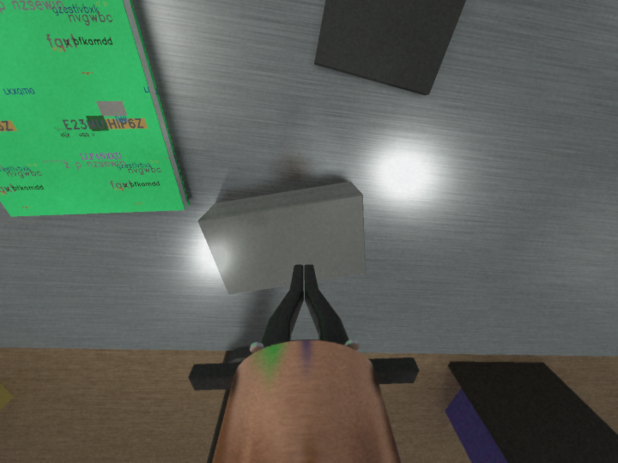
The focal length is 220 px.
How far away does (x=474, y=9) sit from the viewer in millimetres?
176

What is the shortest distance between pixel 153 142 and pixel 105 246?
14.9cm

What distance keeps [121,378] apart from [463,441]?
267.0 cm

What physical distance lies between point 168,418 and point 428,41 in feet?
8.70

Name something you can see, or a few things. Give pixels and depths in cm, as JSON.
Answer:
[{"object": "book", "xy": [81, 112], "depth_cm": 18.1}, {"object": "box", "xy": [287, 236], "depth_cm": 20.5}]

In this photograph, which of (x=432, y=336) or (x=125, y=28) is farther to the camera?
(x=432, y=336)

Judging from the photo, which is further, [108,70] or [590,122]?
[590,122]

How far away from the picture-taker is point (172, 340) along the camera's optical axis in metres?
0.33

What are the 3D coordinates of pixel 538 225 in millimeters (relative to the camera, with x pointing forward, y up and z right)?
(273, 8, 288)

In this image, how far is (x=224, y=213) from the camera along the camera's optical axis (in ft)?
0.66

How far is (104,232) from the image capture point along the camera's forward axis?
0.24m

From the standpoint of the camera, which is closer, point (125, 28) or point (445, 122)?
point (125, 28)

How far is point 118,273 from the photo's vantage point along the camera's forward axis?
0.886ft

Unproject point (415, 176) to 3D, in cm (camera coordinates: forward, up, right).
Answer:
(23.6, 6.0, 11.5)

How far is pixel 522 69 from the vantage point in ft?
0.64

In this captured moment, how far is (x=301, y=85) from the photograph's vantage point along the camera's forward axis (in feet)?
0.63

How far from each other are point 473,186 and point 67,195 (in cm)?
42.1

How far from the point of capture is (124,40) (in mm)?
162
